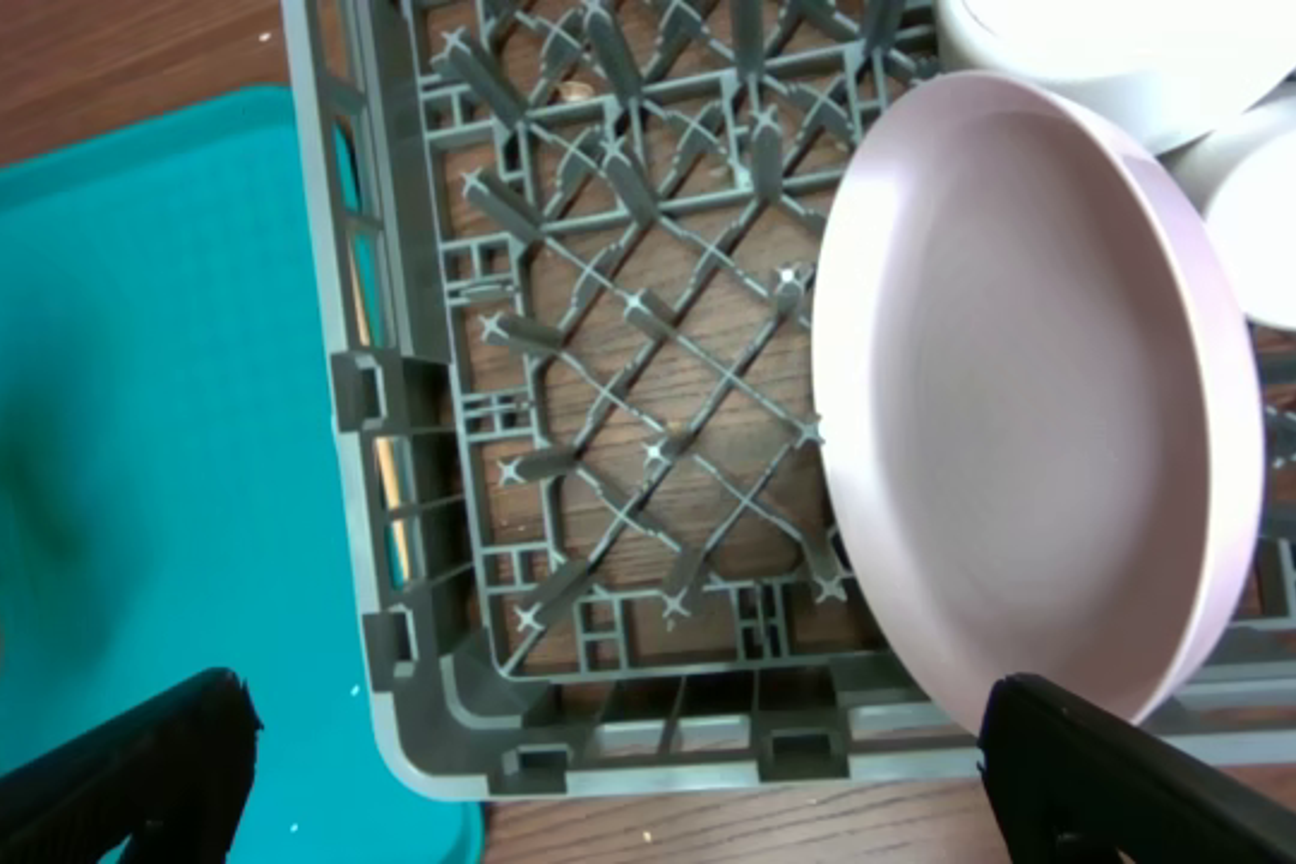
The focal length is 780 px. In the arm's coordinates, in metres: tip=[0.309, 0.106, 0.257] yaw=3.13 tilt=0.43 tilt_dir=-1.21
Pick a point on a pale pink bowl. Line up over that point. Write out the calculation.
Pale pink bowl: at (1042, 411)
Spot straight below the gripper: (716, 492)
Offset right in the picture ≈ 0.095 m
Offset up in the picture ≈ 0.037 m
Picture right, in the arm's axes = (cos(yaw), sin(yaw)) = (cos(3.13), sin(3.13)) = (-1.000, 0.012)
Picture up, in the arm's axes = (-sin(yaw), cos(yaw)) = (-0.012, -1.000)
Move = offset right × picture right + offset up × picture up = 0.095 × (-1.000, 0.012) + 0.037 × (-0.012, -1.000) = (-0.095, -0.036) m
Goal = tip + move = (0.309, 0.106) + (-0.095, -0.036) = (0.214, 0.070) m
Length of the move = √((-0.095)² + (-0.036)²) = 0.102 m
Lined up before the move (within 0.02 m)? 0.102 ≥ 0.02, so no
